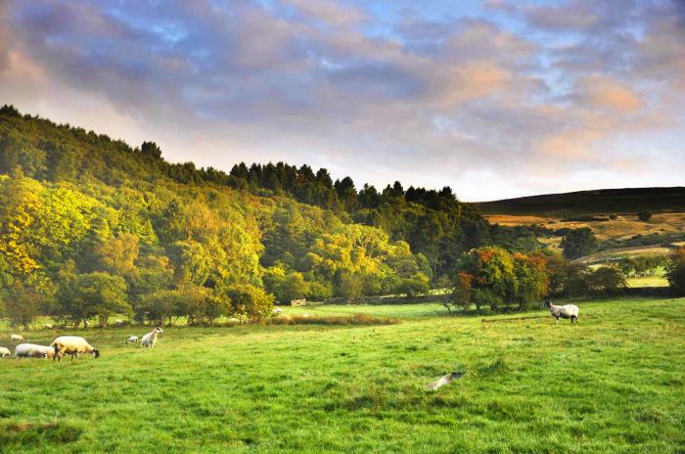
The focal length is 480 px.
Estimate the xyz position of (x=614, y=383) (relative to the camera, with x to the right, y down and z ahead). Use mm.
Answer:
(8555, 4917, 15062)

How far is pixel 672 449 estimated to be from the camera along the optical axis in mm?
9812

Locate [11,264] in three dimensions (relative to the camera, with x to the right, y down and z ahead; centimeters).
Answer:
(-5292, 602, 7638)

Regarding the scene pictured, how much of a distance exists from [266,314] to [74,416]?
44870 mm

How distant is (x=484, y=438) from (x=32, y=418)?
1296 cm

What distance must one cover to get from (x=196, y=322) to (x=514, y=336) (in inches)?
1499

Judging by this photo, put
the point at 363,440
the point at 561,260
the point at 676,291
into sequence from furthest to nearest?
1. the point at 561,260
2. the point at 676,291
3. the point at 363,440

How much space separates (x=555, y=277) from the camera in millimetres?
65812

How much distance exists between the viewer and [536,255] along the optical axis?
6869cm

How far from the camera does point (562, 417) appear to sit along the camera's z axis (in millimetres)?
12375

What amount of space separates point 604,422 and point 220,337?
111ft

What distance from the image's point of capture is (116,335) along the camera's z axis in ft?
145

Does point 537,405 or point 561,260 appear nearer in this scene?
point 537,405

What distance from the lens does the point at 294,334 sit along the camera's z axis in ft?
132

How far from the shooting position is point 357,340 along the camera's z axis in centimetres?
3083

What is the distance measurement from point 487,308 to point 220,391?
4943 cm

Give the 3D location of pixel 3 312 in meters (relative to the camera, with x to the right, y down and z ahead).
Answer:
(-38.90, 9.82, 54.84)

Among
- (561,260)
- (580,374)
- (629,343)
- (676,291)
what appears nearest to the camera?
(580,374)

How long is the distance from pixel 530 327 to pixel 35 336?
42.3m

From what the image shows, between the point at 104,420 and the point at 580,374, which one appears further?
the point at 580,374

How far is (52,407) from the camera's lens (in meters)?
15.7

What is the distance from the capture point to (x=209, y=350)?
93.4 ft

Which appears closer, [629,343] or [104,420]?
[104,420]
